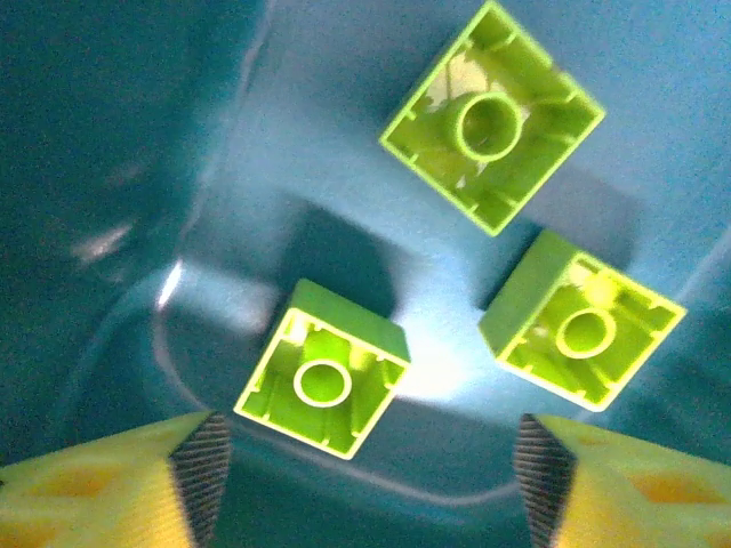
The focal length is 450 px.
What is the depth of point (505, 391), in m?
0.135
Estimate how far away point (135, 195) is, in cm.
9.0
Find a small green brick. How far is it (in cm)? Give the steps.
Pixel: (569, 324)
Edge pixels: (542, 386), (610, 268)
Size in the image = √((610 − 542)² + (386 − 268)²) = 136 px
Real size ≈ 3.2 cm
Distance = focal length × real size ÷ size in the image = 450 × 3.2 ÷ 136 = 10.6 cm
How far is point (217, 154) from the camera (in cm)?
10.7
